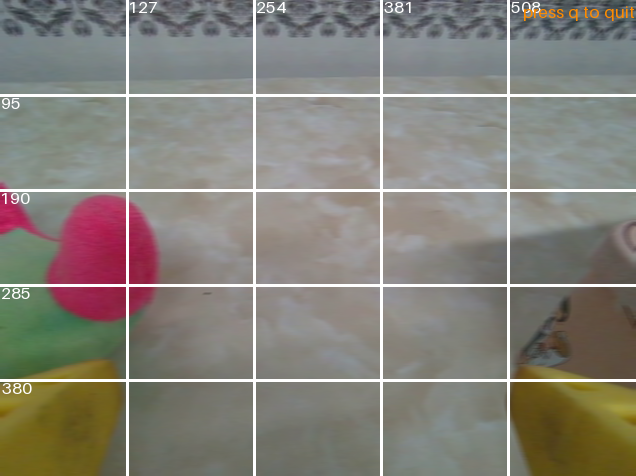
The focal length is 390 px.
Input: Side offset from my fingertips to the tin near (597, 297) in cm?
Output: Right: 10.1 cm.
